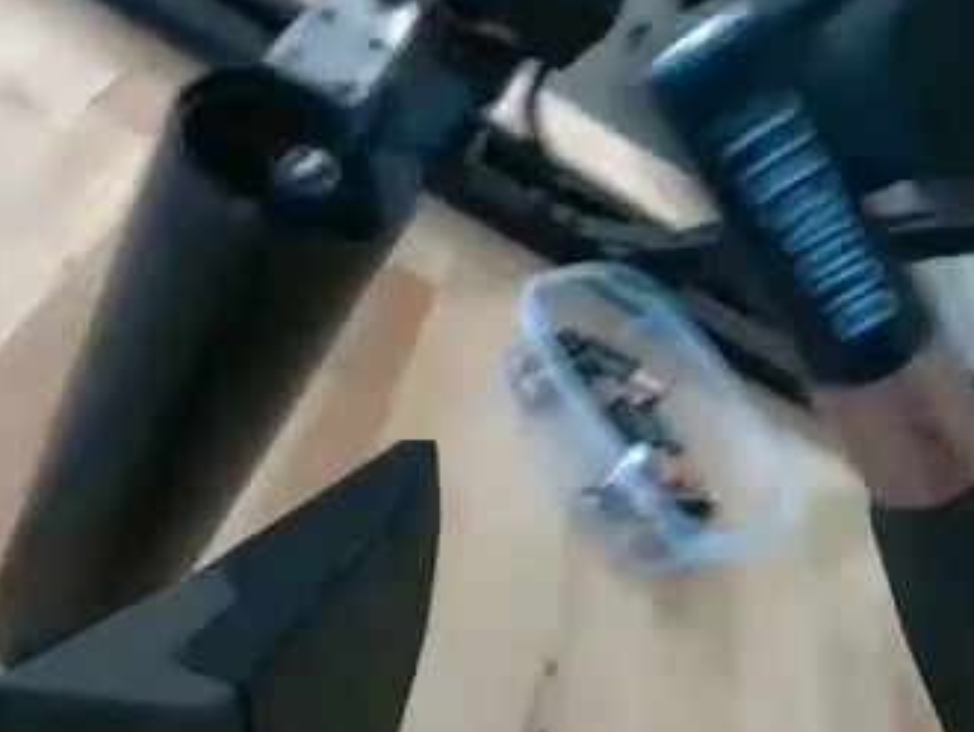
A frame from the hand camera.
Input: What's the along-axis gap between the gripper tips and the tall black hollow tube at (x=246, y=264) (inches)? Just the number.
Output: 1.3
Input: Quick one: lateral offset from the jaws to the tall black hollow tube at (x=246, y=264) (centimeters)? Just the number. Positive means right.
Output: -5.6
